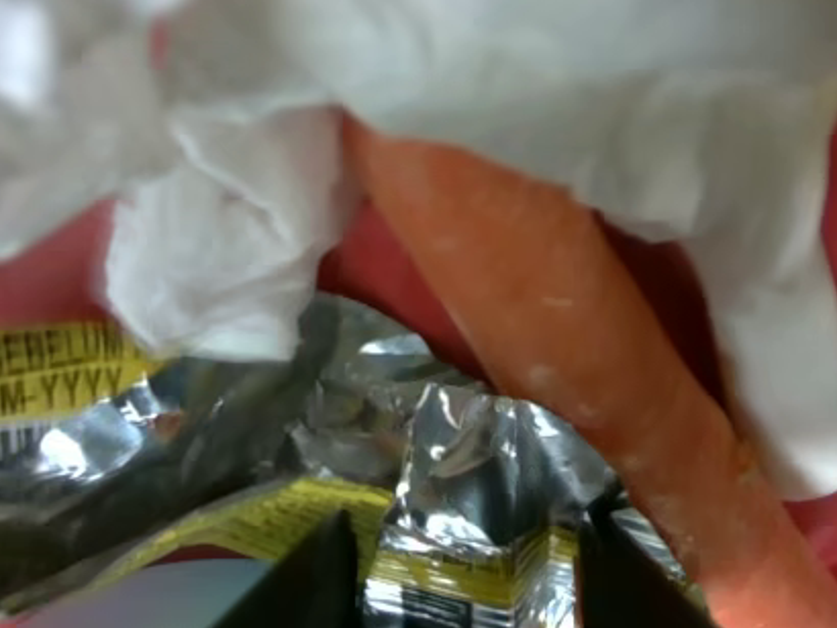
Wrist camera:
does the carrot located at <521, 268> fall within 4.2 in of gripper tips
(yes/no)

yes

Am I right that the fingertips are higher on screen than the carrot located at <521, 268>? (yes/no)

no

